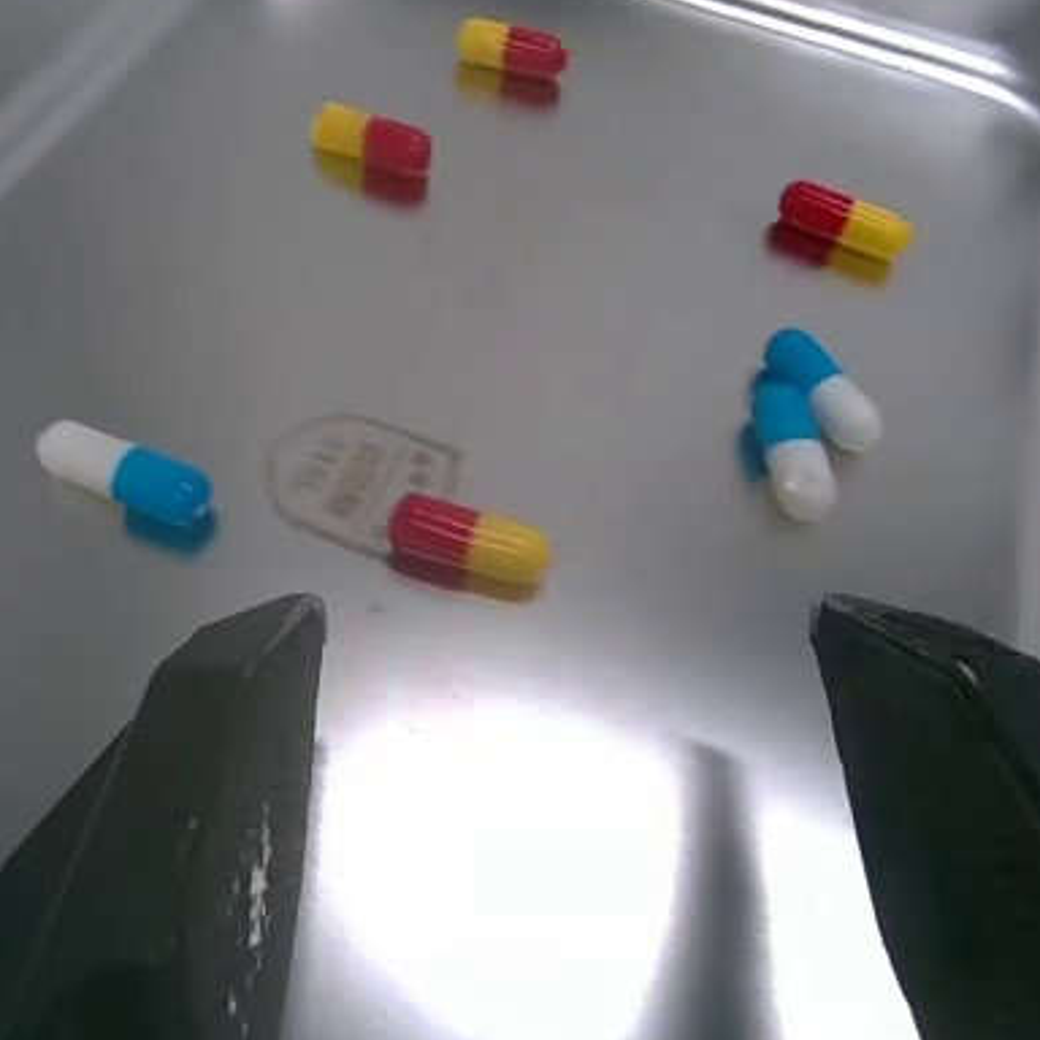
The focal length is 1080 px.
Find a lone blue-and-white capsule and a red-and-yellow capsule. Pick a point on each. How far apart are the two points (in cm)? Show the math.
Lone blue-and-white capsule: pixel (120, 475), depth ≈ 13.4 cm
Red-and-yellow capsule: pixel (467, 543), depth ≈ 13.3 cm
Offset across the image ≈ 4.4 cm
Depth offset = 13.4 - 13.3 = 0.1 cm
Distance = √(offset across the image² + depth offset²) = √(4.4² + 0.1²) = 4.4 cm
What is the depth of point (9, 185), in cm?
16.7
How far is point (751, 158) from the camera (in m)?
0.19
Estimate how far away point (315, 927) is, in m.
0.11
